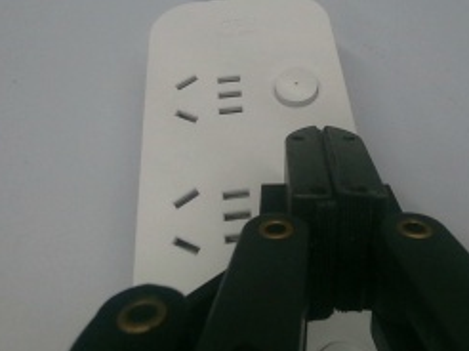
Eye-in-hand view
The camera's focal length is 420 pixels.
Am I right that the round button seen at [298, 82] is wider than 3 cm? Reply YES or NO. NO.
